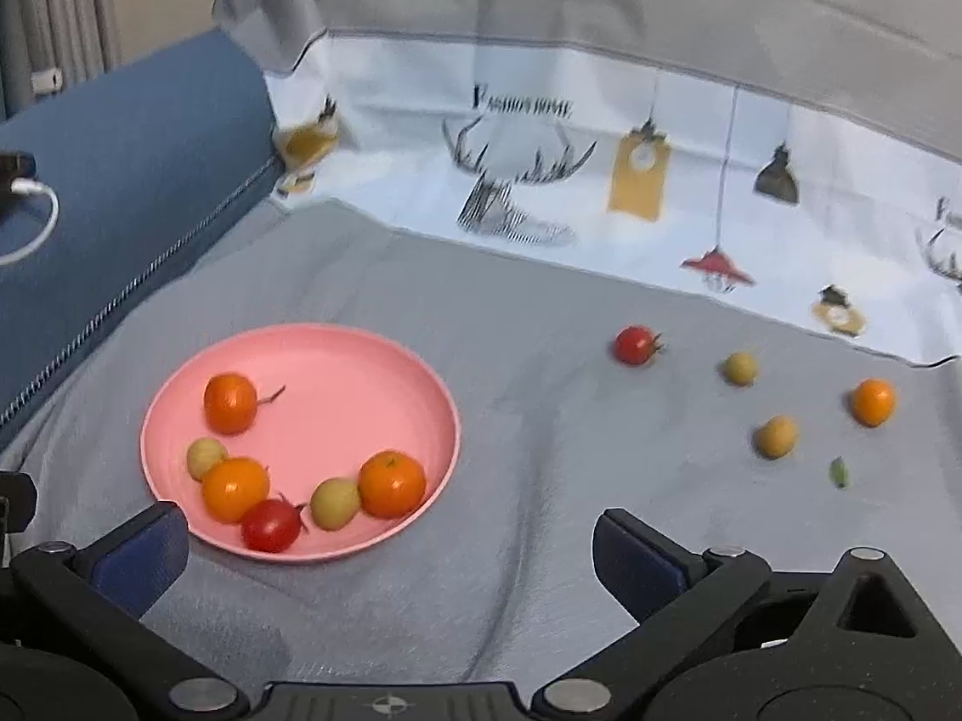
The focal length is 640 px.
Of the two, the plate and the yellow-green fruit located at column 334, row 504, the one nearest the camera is the yellow-green fruit.
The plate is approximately 7.8 in in width.
